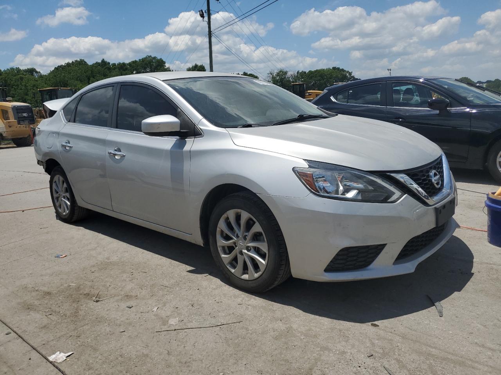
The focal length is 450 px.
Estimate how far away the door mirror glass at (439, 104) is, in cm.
691.0
